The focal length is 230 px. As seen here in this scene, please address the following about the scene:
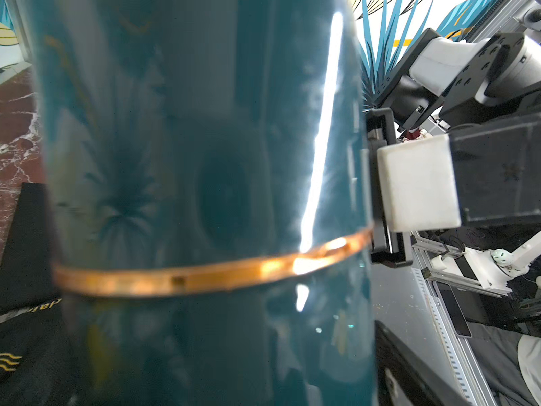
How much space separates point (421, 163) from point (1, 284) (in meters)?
0.520

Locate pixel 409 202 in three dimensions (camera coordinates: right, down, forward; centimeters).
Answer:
(5.0, 0.0, 8.1)

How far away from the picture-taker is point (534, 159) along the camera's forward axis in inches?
2.67

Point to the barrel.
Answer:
(191, 176)

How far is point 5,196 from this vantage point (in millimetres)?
391

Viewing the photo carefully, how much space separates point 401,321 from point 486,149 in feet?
2.229

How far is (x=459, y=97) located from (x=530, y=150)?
164mm

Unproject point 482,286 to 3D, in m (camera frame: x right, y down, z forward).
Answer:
(0.761, 0.280, 0.822)

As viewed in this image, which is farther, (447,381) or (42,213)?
(447,381)

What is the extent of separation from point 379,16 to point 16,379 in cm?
82.6

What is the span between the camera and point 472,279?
2.755 feet

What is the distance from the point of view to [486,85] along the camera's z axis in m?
0.181

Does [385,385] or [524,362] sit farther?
[524,362]

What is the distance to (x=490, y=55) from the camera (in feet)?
0.606

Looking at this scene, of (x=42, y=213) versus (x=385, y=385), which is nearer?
(x=385, y=385)

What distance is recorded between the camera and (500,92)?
7.05 inches

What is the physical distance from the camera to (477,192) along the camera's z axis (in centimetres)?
7.4

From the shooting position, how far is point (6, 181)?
0.405m
